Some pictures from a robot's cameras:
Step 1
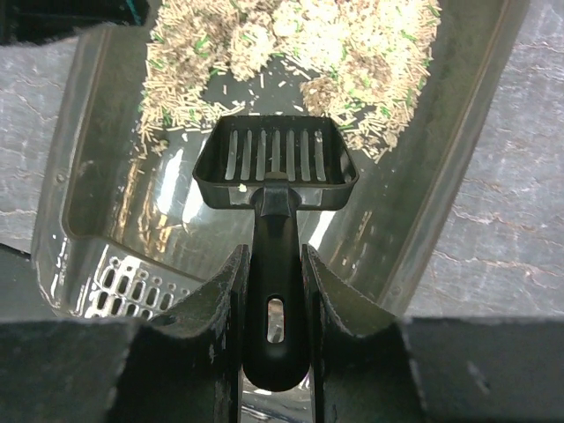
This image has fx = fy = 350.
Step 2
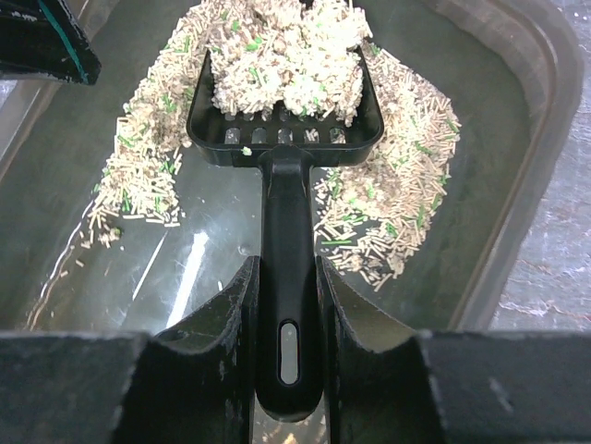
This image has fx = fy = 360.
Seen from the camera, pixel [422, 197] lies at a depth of 25.1 centimetres.
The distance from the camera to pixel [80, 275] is 23.7 centimetres.
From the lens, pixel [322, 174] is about 24.8 centimetres away.
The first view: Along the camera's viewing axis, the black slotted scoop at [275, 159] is 27.0 centimetres out.
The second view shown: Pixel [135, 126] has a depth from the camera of 24.5 centimetres.
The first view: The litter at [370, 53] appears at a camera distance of 27.7 centimetres.
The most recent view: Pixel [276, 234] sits 14.4 centimetres from the camera.
